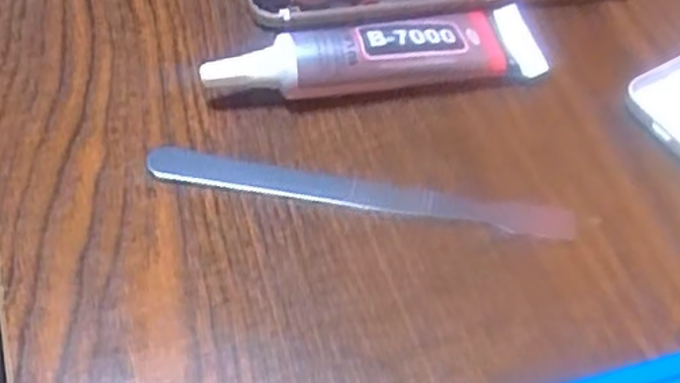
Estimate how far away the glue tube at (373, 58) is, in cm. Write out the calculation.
Edges: (199, 72), (535, 40)
Actual size ≈ 10.3 cm
Apparent size = √((535 - 199)² + (72 - 40)²) = 338 px
Focal length ≈ 800 px
Distance = focal length · actual size / apparent size = 800 · 10.3 / 338 = 24.4 cm
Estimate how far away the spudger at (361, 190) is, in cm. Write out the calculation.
Edges: (147, 160), (576, 228)
Actual size ≈ 12.4 cm
Apparent size = √((576 - 147)² + (228 - 160)²) = 434 px
Distance = focal length · actual size / apparent size = 800 · 12.4 / 434 = 22.9 cm
